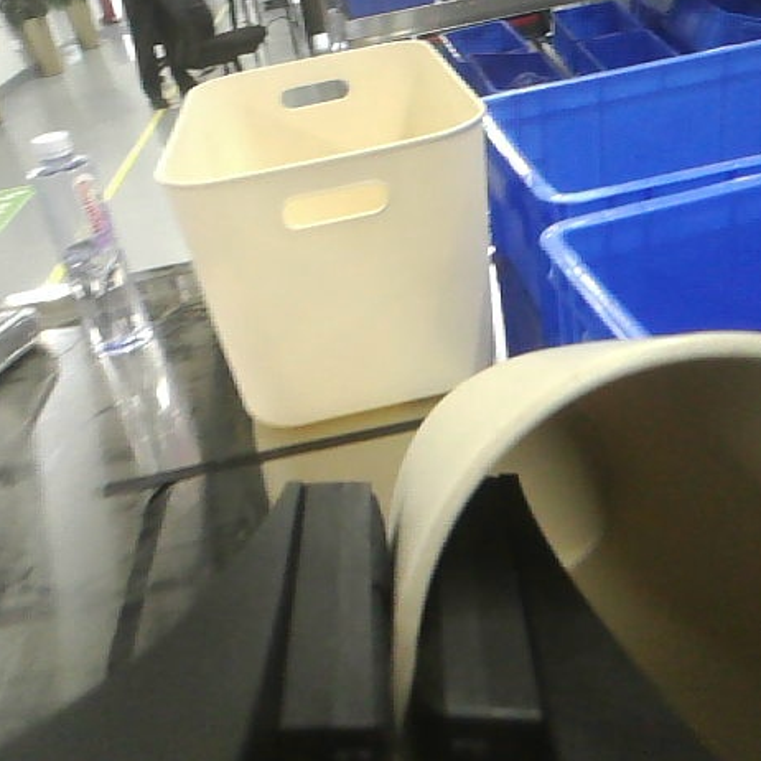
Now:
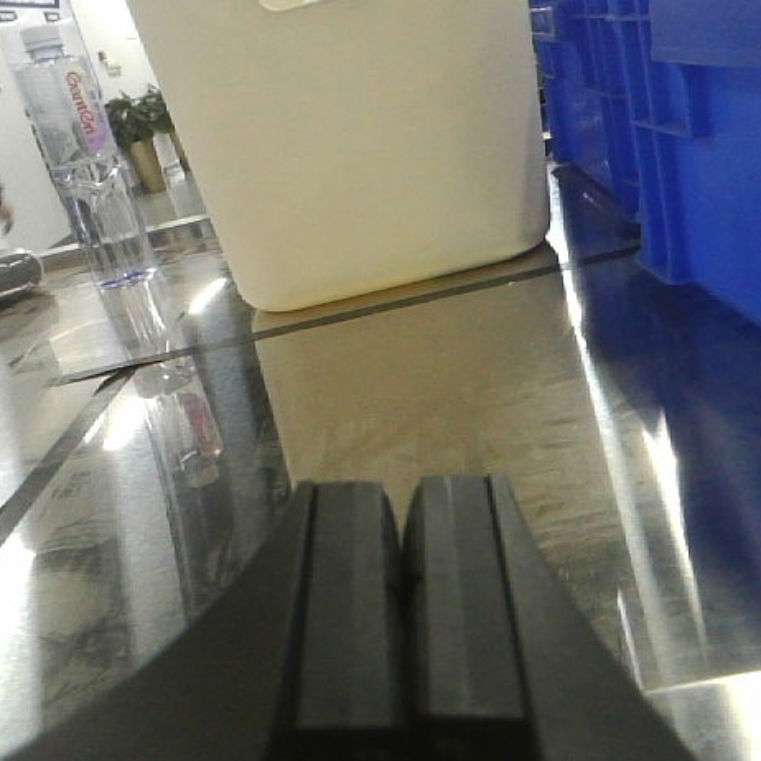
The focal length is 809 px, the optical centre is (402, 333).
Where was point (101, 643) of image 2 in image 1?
out of view
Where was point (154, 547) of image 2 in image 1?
hidden
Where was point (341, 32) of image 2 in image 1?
[345, 243]
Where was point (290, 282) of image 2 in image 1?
[291, 408]
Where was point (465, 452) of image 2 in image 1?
hidden
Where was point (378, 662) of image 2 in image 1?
on the gripper
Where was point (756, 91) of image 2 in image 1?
hidden
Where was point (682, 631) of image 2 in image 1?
out of view
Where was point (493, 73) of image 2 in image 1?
[459, 270]
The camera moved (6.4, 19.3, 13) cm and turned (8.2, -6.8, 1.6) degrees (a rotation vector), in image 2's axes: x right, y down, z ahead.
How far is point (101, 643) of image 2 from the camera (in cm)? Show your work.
Same point in image 1: out of view, so can't triangulate
Depth ≈ 25.2 cm
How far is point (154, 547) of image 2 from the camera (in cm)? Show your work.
Same point in image 1: hidden, so can't triangulate
Depth ≈ 29.9 cm
